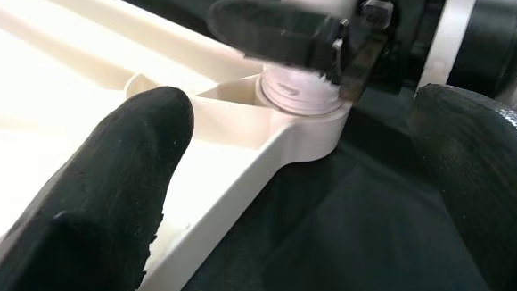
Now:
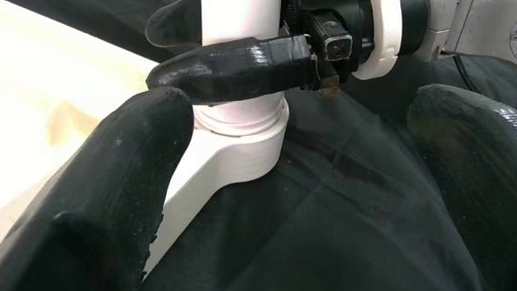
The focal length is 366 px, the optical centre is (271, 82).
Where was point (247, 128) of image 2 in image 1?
[313, 109]
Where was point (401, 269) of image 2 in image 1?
[470, 255]
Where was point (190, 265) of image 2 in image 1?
[258, 238]
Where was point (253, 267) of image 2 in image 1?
[319, 243]
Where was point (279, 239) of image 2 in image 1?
[344, 219]
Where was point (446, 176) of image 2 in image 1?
on the gripper
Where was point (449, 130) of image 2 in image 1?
on the gripper
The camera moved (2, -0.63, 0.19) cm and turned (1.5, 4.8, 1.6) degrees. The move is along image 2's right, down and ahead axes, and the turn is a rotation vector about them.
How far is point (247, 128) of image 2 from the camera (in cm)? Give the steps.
Match in image 1: (313, 109)
Lens distortion: small
With the camera's turn undone = (313, 109) rotated by (-1.5, -4.8, -1.6) degrees = (283, 118)
Shift in x = 283 - 247 = 36 px
Pixels from centre = 283 - 271 = 12 px
Depth = (focal length × move right - pixels from centre × move ahead) / shift = (366 × 2 - 12 × 0.19) / 36 = (732 - 2.28) / 36 = 729.72 / 36 = 20.3 cm
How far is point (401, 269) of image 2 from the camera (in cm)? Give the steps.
Match in image 1: (470, 255)
Lens distortion: small
With the camera's turn undone = (470, 255) rotated by (-1.5, -4.8, -1.6) degrees = (439, 254)
Shift in x = 439 - 401 = 38 px
Pixels from centre = 439 - 271 = 168 px
Depth = (focal length × move right - pixels from centre × move ahead) / shift = (366 × 2 - 168 × 0.19) / 38 = (732 - 31.92) / 38 = 700.08 / 38 = 18.4 cm
